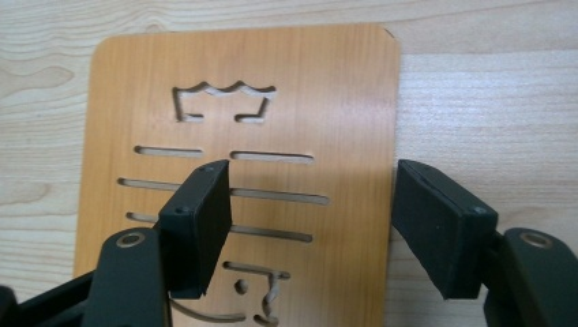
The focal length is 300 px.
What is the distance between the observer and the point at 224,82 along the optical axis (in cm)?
12.7

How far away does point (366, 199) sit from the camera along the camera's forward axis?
0.11 meters

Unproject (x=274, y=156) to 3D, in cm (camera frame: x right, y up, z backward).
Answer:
(-0.6, 0.3, -12.3)

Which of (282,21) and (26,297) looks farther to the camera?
(26,297)

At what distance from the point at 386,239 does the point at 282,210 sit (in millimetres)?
41

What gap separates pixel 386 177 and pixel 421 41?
0.170 ft

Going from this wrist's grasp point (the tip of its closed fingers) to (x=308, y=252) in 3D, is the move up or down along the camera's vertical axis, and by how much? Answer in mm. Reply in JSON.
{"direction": "down", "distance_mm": 29}

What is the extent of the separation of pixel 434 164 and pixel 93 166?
15.2 centimetres

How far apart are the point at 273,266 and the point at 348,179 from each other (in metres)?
0.05

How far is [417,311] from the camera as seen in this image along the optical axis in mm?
107

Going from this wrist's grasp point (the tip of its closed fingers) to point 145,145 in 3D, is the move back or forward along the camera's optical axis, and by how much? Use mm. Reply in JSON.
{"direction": "forward", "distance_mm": 24}

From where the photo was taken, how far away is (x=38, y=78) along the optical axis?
0.15 metres

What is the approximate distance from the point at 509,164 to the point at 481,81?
30mm

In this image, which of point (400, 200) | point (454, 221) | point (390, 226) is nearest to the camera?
point (454, 221)

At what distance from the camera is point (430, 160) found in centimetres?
10.7

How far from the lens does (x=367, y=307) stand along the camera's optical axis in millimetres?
110

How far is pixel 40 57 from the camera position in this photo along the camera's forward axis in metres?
0.15

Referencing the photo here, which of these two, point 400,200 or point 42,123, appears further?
point 42,123

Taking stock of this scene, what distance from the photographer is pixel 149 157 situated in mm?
136

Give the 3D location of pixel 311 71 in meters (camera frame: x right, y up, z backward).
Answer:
(0.009, 0.037, -0.118)

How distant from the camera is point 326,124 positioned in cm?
11.6

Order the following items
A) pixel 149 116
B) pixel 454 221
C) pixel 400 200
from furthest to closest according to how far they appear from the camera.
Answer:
pixel 149 116
pixel 400 200
pixel 454 221

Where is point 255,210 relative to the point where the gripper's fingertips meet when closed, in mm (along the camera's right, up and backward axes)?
(-22, -13, -10)

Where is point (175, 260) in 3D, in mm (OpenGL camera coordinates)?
(-27, -23, -70)

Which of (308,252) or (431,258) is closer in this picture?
(431,258)

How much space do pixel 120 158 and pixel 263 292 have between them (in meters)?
0.09

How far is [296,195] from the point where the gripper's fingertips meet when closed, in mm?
11
